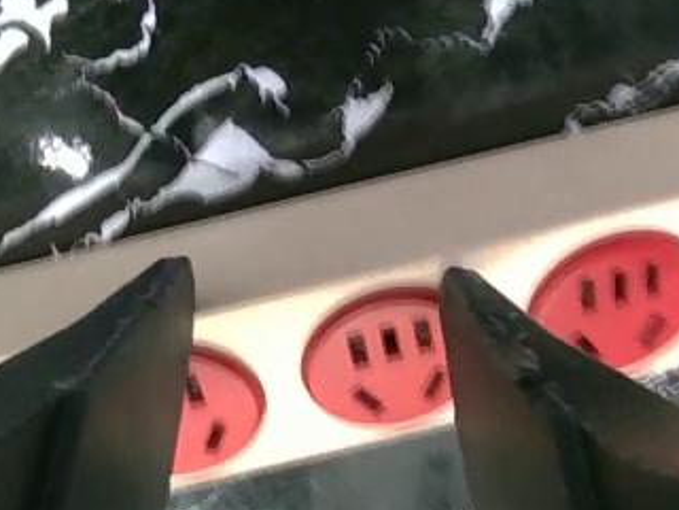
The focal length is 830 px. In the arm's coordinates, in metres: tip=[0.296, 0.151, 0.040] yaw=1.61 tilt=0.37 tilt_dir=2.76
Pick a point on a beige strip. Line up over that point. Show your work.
Beige strip: at (561, 198)
Spot straight below the gripper: (317, 281)
Gap right in the picture ~ 0.047 m
Gap up in the picture ~ 0.011 m
Picture right, in the arm's axes = (cos(yaw), sin(yaw)) = (cos(1.61), sin(1.61)) = (-0.039, 0.999)
Picture up, in the arm's axes = (-sin(yaw), cos(yaw)) = (-0.999, -0.039)
Move = gap right * picture right + gap up * picture up = 0.047 * (-0.039, 0.999) + 0.011 * (-0.999, -0.039) = (-0.013, 0.047) m
Target = tip + move = (0.296, 0.151) + (-0.013, 0.047) = (0.283, 0.198) m
Length of the move = sqrt((-0.013)**2 + 0.047**2) = 0.049 m
Lined up already (within 0.02 m)? 0.049 >= 0.02, so no
